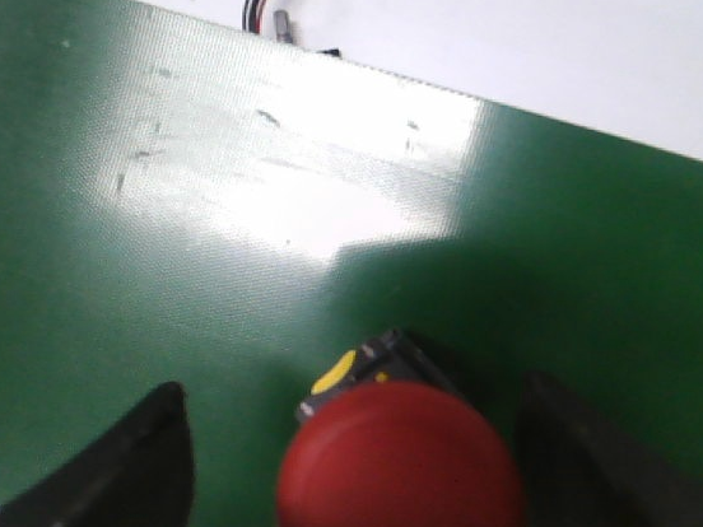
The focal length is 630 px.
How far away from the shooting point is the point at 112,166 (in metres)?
0.18

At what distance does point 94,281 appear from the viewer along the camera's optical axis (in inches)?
6.99

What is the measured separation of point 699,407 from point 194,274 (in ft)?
0.45

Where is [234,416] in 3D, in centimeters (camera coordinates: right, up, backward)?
(-3.2, -4.2, -17.3)

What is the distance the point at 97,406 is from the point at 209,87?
0.10 metres

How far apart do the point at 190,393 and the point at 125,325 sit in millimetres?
27

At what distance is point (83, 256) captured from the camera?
17.8cm

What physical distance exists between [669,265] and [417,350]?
2.73 inches

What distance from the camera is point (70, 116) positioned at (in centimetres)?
17.9

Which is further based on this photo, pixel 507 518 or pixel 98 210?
pixel 98 210

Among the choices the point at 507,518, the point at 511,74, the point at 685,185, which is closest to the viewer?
the point at 507,518

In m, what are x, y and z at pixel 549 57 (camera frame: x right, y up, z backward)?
(0.076, 0.078, -0.240)

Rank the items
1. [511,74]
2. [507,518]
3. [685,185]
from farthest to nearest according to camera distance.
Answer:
[511,74]
[685,185]
[507,518]

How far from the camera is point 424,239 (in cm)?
17.0

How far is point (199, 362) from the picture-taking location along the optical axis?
17.5 cm

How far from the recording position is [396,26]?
0.25 metres

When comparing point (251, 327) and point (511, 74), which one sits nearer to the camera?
point (251, 327)

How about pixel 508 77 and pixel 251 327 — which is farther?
pixel 508 77

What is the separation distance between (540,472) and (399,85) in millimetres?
107

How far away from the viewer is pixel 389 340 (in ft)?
0.54

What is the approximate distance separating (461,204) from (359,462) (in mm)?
86

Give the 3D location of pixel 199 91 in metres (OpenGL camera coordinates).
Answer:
(-0.043, 0.049, -0.176)

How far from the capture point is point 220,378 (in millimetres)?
174
